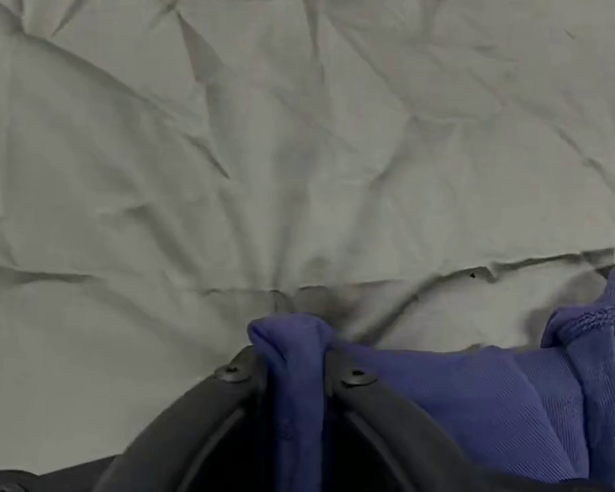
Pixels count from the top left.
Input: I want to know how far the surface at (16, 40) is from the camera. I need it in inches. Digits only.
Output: 5.0
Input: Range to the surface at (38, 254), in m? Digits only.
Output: 0.104
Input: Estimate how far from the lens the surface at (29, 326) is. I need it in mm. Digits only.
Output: 97
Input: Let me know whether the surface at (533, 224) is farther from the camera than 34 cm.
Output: no
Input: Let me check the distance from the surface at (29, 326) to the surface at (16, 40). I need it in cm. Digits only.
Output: 13.5
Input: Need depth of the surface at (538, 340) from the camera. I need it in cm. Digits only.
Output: 12.5
